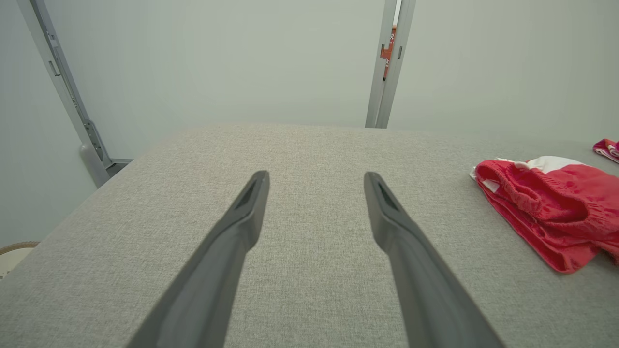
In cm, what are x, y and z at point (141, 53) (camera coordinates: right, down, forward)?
(-50.7, -34.0, 69.7)

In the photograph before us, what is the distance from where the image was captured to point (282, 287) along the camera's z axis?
0.644 feet

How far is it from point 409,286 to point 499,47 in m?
0.88

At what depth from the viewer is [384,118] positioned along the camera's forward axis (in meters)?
0.79

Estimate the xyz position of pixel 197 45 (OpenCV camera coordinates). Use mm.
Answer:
(-327, -355, 683)

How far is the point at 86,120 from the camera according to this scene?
81.6 centimetres

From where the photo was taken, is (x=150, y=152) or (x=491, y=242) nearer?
(x=491, y=242)

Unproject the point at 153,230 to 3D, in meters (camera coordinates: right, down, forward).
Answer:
(-0.162, 0.067, 0.241)

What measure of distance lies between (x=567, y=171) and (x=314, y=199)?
0.30m

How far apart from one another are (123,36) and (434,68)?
0.93m

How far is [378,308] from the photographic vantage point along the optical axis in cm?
18.7

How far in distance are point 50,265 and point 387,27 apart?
31.50 inches

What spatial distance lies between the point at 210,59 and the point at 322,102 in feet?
1.20

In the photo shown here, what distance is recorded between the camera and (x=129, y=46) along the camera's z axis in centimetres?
68.5

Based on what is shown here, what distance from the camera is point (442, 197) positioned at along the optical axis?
11.32 inches

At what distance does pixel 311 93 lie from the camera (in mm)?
751

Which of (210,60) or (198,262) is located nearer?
(198,262)

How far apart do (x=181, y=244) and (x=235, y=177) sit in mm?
111

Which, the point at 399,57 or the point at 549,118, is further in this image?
the point at 549,118

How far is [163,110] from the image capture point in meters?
0.79

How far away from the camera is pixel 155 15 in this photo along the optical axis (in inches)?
25.31

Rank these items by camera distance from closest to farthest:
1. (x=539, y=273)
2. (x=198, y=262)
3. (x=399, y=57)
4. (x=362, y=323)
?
(x=198, y=262), (x=362, y=323), (x=539, y=273), (x=399, y=57)

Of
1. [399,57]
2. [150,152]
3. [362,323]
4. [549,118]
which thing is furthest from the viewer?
[549,118]
